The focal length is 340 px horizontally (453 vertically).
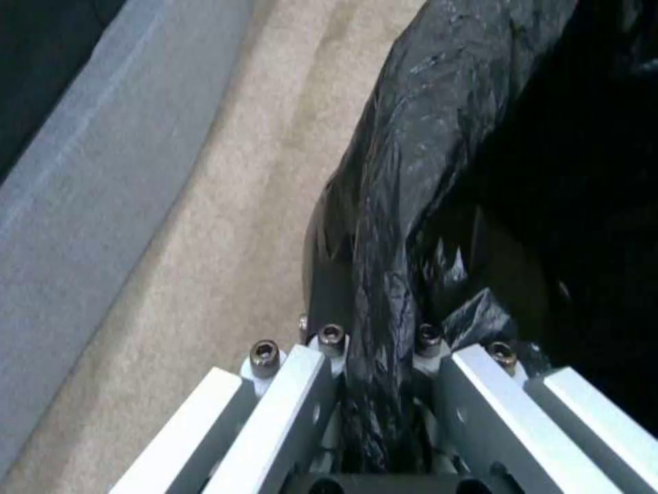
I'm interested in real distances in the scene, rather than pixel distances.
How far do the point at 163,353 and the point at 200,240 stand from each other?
0.128m

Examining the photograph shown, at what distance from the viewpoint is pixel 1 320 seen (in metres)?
0.319

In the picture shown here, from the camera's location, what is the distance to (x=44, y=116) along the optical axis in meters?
0.327

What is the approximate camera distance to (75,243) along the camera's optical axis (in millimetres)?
369

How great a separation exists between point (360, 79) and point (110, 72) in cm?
38.4

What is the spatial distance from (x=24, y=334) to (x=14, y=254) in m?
0.075

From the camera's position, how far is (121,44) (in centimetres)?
38.0

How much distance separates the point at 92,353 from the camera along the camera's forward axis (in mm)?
433

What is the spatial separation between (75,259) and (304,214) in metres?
0.284

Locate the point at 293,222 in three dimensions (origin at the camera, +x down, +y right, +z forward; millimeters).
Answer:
(-30, -57, 495)

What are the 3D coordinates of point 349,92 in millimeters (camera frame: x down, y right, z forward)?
(-207, 32, 588)

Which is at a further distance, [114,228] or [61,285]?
[114,228]

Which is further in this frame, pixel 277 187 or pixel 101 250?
pixel 277 187

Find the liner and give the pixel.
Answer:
[384,275]

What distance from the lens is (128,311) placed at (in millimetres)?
453

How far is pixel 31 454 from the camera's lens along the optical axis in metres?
0.391

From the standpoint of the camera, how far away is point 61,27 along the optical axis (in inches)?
12.63

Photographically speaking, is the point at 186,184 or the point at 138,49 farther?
the point at 186,184
